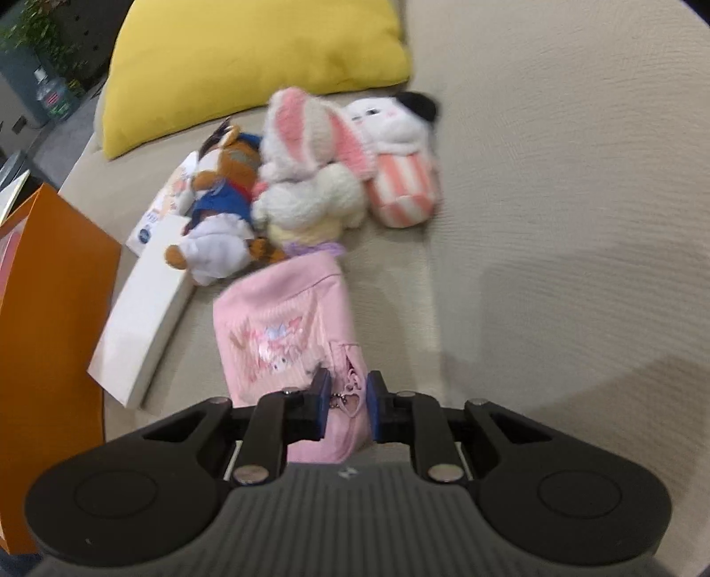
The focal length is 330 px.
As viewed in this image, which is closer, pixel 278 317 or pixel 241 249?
pixel 278 317

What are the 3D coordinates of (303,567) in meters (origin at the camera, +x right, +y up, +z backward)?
(-0.006, -0.036, -0.033)

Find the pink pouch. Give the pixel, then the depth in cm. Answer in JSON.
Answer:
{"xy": [284, 337], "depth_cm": 16.4}

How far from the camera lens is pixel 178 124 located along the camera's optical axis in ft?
1.130

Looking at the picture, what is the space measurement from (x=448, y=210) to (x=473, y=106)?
0.239 feet

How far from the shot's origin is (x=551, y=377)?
0.106 meters

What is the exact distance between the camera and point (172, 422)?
0.243ft

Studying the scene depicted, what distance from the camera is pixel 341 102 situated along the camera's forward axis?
1.063 feet

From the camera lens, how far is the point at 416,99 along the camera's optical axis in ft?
0.716

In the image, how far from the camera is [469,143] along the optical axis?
179 mm

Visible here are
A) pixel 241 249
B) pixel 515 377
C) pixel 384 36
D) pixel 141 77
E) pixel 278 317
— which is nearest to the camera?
pixel 515 377

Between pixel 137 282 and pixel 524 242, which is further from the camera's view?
pixel 137 282

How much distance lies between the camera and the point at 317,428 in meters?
0.094

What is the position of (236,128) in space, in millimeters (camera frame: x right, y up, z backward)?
(-86, 130, -221)

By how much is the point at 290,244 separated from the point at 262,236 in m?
0.022

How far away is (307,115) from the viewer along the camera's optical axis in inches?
7.32

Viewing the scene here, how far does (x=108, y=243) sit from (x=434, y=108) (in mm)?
320

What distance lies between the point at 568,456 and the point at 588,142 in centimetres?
10.6
